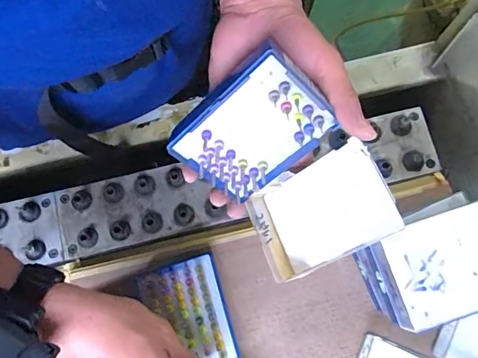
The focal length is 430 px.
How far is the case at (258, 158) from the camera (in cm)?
32.2
